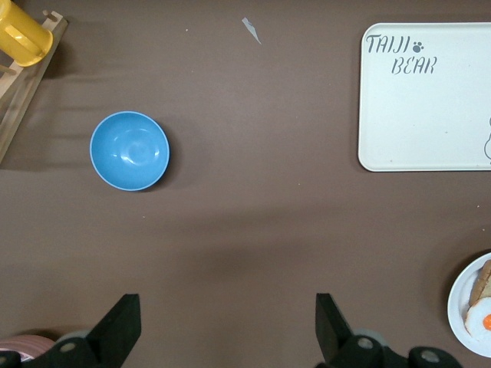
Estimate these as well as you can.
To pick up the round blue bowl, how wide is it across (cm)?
13 cm
